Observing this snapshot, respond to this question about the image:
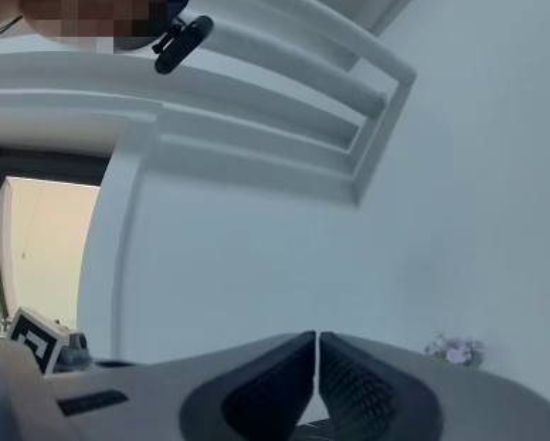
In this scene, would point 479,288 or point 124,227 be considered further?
point 124,227

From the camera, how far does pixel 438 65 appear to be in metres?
0.582

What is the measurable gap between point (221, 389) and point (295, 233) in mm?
796

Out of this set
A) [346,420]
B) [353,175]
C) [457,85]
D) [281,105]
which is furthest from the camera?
[353,175]

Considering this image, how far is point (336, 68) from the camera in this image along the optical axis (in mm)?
793

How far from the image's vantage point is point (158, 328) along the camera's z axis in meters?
0.576

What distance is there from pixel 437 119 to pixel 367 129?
427 millimetres

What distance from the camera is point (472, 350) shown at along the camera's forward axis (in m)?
0.345

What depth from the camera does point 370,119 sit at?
98.1cm

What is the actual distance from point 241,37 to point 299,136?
0.532 metres

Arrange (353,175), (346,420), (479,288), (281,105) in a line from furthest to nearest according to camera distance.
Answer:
(353,175) → (281,105) → (479,288) → (346,420)

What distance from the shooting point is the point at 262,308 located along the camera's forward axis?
2.302 ft

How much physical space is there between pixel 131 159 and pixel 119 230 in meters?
0.247

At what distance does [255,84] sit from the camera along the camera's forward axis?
87.4 cm

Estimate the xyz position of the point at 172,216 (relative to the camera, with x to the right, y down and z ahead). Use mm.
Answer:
(-345, -15, 708)

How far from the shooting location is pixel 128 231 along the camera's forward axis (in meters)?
0.637

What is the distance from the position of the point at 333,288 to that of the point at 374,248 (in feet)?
0.805

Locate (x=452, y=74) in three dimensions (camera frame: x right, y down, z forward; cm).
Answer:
(61.9, -55.3, 52.3)

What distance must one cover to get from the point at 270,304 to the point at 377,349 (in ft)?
2.231

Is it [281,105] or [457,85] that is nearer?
[457,85]

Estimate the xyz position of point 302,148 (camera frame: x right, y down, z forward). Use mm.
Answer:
(130, -362, 1035)

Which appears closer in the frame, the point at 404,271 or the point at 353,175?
the point at 404,271

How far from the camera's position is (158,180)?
73.2 centimetres
